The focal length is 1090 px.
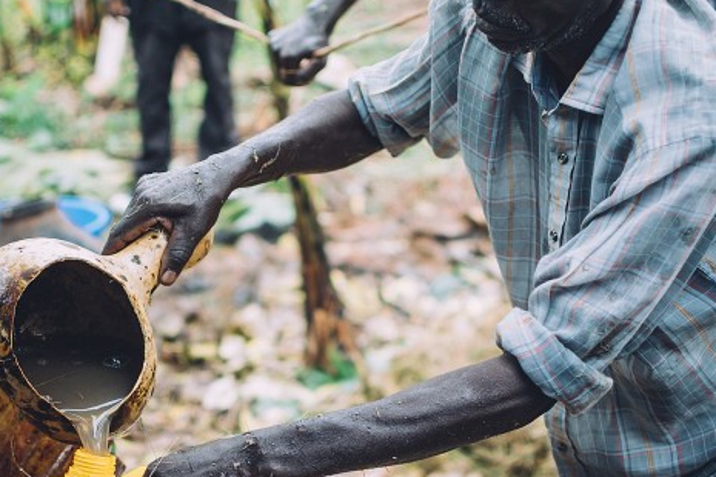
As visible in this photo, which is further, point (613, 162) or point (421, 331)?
point (421, 331)

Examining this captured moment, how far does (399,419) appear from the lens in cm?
167

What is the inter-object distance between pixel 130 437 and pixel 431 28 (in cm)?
242

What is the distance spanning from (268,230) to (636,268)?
13.1ft

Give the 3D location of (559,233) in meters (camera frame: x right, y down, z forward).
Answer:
(0.35, -0.01, 1.87)

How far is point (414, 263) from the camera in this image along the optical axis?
208 inches

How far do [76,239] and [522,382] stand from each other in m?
2.60

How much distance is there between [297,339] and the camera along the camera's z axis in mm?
4747

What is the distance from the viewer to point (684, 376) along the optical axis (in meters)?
1.84

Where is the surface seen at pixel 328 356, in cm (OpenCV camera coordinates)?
(-12, 48, 447)

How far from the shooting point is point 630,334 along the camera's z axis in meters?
1.63

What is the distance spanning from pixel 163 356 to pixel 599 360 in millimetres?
3187

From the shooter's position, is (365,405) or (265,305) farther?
(265,305)

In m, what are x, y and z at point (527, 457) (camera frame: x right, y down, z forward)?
(0.59, 0.77, 3.83)

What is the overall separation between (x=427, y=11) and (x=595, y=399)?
0.97 meters

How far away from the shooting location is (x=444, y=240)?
5.46m

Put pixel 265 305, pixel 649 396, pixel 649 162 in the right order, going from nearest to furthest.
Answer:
1. pixel 649 162
2. pixel 649 396
3. pixel 265 305

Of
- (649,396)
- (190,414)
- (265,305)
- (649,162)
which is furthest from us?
(265,305)

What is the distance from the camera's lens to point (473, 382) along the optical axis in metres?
1.69

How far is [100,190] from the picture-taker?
5887 mm

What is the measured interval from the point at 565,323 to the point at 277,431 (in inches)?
18.2

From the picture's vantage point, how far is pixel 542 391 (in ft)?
5.50

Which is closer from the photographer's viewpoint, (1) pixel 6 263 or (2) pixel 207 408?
(1) pixel 6 263
